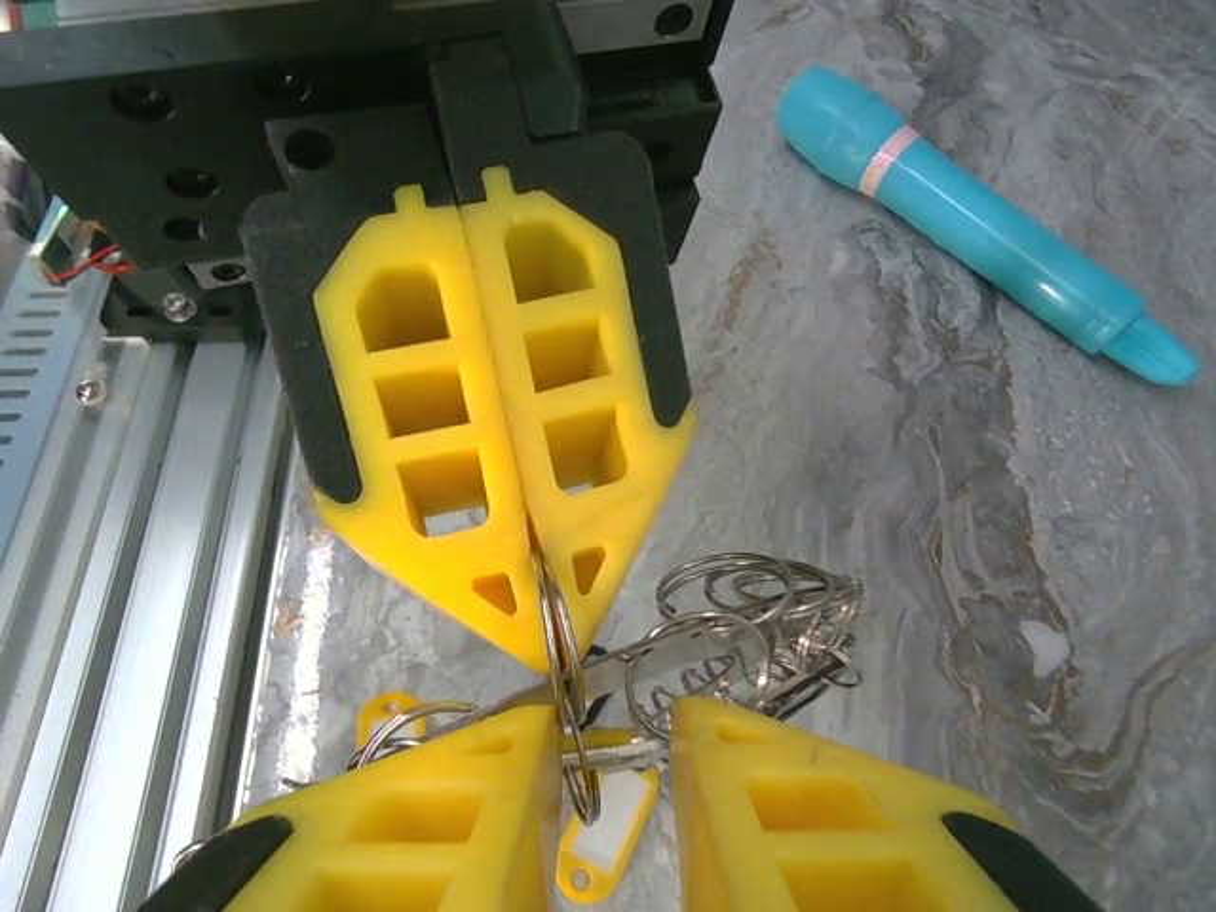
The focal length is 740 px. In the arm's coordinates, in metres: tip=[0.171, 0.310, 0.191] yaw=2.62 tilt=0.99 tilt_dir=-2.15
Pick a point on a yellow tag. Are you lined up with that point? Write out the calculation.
Yellow tag: at (599, 846)
Going straight down, the gripper lands at: (572, 838)
Offset right in the image: about 0.009 m
Offset up in the image: about -0.003 m
Image right, in the arm's axes = (cos(yaw), sin(yaw)) = (cos(2.62), sin(2.62)) = (-0.867, 0.498)
Image up, in the arm's axes = (-sin(yaw), cos(yaw)) = (-0.498, -0.867)
Move = offset right * image right + offset up * image up = 0.009 * (-0.867, 0.498) + (-0.003) * (-0.498, -0.867) = (-0.006, 0.007) m
Target = tip + move = (0.171, 0.310) + (-0.006, 0.007) = (0.165, 0.317) m
Distance to move = sqrt((-0.006)^2 + 0.007^2) = 0.009 m
Lined up (within 0.02 m)? 0.009 < 0.02, so yes
